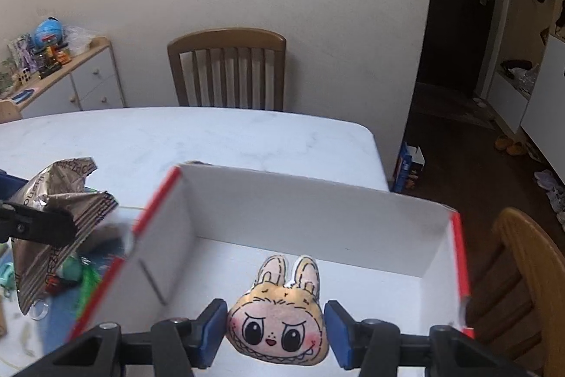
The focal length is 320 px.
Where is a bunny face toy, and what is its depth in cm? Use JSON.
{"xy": [275, 322], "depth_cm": 13.5}
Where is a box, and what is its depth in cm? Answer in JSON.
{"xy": [389, 253], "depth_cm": 33.6}
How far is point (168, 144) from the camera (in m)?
0.542
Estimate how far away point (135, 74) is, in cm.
123.3
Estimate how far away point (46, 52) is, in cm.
90.7
